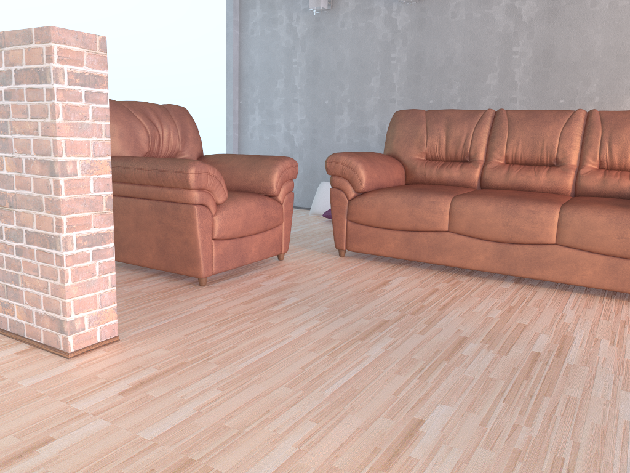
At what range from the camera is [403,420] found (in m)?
1.50

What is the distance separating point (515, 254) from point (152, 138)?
2.11m

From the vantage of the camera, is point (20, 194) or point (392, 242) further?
point (392, 242)

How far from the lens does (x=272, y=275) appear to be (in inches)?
117

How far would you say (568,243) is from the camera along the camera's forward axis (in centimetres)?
274

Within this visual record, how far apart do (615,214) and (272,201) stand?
1759mm

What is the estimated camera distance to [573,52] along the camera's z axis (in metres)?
4.15

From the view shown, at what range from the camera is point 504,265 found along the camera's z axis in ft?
9.60

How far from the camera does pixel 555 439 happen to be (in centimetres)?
142

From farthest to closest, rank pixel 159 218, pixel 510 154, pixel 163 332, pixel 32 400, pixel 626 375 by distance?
pixel 510 154, pixel 159 218, pixel 163 332, pixel 626 375, pixel 32 400

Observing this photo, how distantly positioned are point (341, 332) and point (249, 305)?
1.67 ft

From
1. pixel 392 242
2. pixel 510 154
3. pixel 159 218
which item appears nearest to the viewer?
pixel 159 218

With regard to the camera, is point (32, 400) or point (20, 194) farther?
point (20, 194)

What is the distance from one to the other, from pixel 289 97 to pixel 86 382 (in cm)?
428

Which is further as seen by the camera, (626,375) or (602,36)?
(602,36)

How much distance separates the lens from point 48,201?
176 cm

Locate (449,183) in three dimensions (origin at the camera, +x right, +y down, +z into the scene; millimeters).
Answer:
(890, -348, 3614)

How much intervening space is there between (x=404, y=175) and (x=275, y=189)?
1108mm

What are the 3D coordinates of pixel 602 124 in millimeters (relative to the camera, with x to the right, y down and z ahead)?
(1725, -670, 3273)

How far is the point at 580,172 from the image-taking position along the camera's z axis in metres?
3.24

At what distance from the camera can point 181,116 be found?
339 centimetres

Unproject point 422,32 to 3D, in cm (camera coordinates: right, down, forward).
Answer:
(93, -176, 471)

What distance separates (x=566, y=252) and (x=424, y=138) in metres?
1.37
